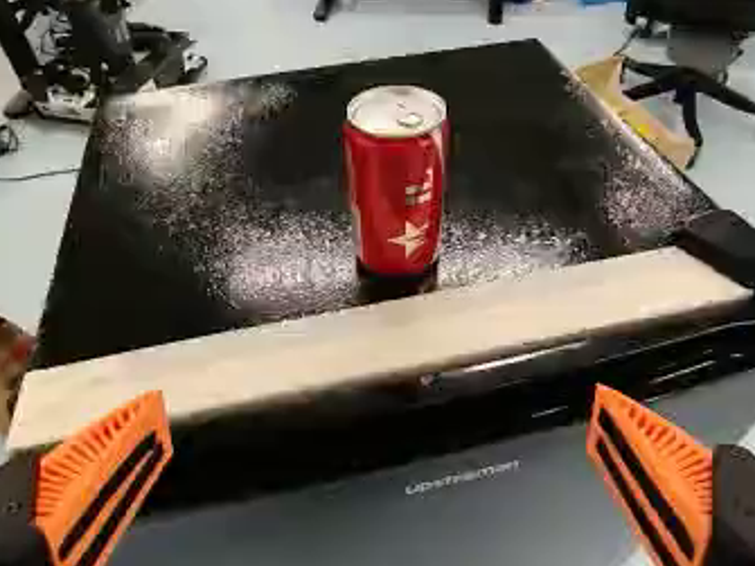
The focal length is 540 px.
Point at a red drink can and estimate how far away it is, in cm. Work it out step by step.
Location: (397, 192)
Endpoints: (396, 86), (396, 280)
Size in pixels = 280 − 86 = 194 px
Physical size ≈ 11.6 cm
Depth = focal length × physical size / size in pixels = 540 × 11.6 / 194 = 32.3 cm
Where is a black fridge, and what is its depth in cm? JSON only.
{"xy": [237, 206], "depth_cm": 40.2}
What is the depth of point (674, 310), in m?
0.324
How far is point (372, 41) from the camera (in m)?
2.567
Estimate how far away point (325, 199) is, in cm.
40.4
